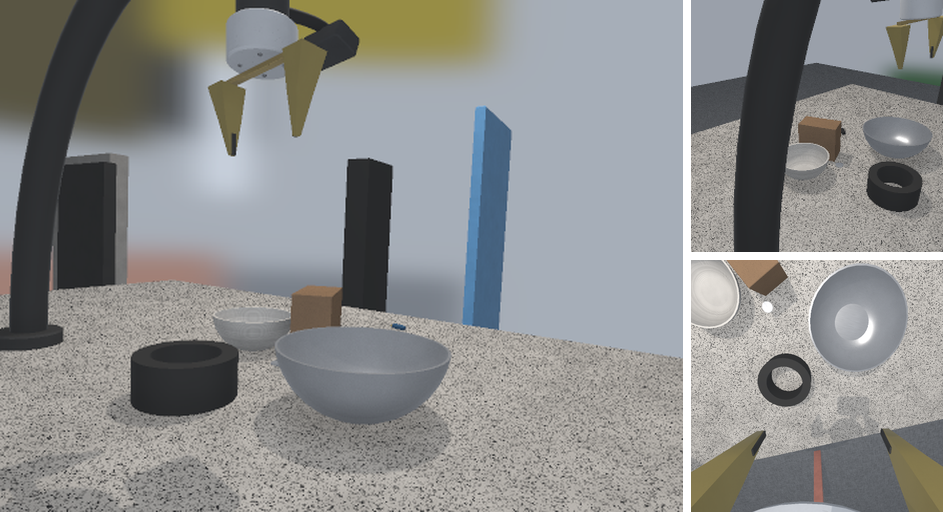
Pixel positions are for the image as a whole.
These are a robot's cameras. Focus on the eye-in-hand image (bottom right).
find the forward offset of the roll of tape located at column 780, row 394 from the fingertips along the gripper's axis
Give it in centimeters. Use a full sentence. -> The along-axis distance from the fingertips to the roll of tape located at column 780, row 394 works out to 24.0 cm.
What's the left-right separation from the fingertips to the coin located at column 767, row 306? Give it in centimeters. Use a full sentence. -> Compared with the fingertips, the coin located at column 767, row 306 sits off to the side by 12.5 cm to the left.
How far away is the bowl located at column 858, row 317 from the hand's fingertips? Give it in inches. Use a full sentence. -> From the fingertips, the distance to the bowl located at column 858, row 317 comes to 11.8 in.
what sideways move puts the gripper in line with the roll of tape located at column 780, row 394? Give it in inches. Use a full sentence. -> The arm's lateral step to align the jaws with the roll of tape located at column 780, row 394 is 4.5 in to the left.
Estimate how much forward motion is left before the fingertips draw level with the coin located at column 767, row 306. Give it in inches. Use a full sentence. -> Moving straight along its axis, the tool tip reaches the level of the coin located at column 767, row 306 after 10.0 in.
